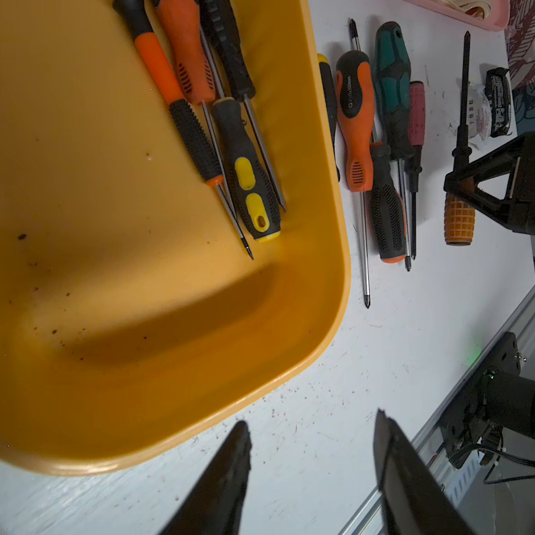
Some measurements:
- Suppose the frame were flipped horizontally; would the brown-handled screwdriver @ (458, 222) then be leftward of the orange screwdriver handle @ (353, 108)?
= yes
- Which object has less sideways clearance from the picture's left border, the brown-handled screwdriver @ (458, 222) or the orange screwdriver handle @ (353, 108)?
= the orange screwdriver handle
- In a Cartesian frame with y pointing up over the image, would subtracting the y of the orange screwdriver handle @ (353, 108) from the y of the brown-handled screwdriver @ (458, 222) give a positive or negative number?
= negative
